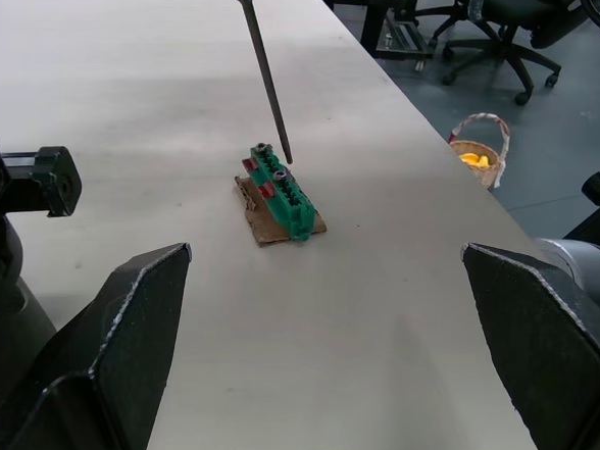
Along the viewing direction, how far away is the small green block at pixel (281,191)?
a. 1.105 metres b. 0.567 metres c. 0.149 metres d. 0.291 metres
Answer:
c
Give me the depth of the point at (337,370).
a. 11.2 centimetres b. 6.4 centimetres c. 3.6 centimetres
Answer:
a
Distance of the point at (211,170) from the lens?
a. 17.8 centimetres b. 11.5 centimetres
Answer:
a
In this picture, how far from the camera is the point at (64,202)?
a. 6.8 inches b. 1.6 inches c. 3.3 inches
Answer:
c
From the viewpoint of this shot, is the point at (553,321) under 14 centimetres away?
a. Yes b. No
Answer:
a
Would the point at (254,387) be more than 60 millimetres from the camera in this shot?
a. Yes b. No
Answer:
a
